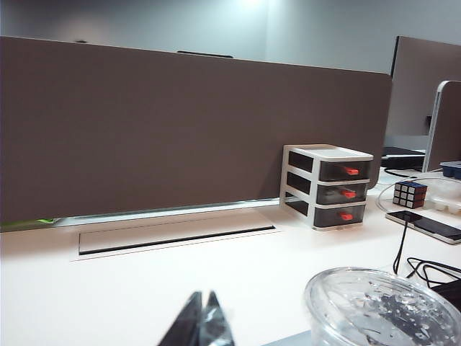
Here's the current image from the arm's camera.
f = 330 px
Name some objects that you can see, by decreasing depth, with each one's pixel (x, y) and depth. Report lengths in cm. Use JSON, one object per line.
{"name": "computer monitor", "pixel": [419, 65], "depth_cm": 128.3}
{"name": "computer monitor", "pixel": [444, 139], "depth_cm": 102.4}
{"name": "rubik's cube", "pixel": [410, 194], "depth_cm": 85.9}
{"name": "black smartphone", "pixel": [449, 234], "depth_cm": 68.3}
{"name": "white drawer organizer", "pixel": [325, 185], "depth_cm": 66.9}
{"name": "brown desk divider", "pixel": [86, 129], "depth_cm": 61.0}
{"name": "black cable", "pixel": [396, 262], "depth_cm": 56.3}
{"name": "black cable", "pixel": [434, 265], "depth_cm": 56.2}

